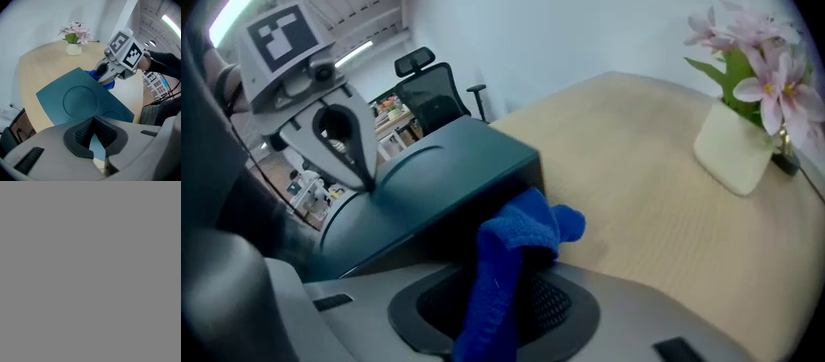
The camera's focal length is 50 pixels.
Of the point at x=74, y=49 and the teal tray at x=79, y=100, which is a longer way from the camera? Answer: The point at x=74, y=49.
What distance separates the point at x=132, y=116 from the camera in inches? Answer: 4.9 inches.
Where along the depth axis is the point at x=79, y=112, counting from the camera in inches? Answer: 4.2 inches.
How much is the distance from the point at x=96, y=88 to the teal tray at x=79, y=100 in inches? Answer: 2.2 inches.
